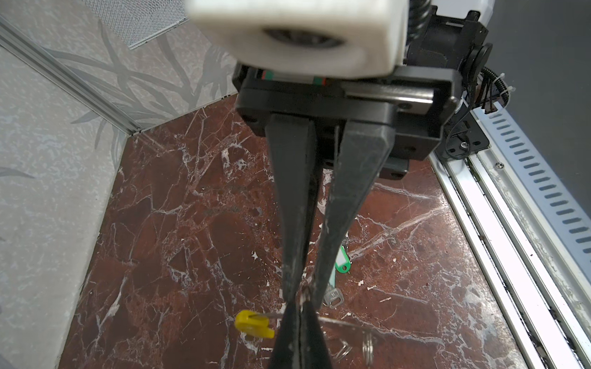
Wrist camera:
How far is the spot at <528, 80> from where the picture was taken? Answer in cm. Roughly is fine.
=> That's 37 cm.
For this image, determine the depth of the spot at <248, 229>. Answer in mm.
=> Its depth is about 432 mm.
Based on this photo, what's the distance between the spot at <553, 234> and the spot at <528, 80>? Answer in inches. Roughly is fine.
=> Around 9 in.
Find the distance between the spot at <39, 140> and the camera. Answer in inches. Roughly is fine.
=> It's about 21 in away.
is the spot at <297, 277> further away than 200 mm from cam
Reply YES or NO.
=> NO
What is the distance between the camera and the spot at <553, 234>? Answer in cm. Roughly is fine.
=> It's about 28 cm away.
